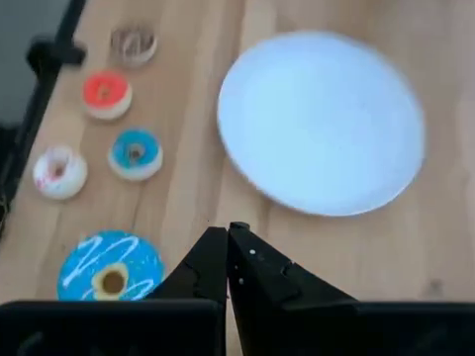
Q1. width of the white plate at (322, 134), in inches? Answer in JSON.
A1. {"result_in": 7.5}

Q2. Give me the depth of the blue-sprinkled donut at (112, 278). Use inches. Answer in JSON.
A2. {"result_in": 9.4}

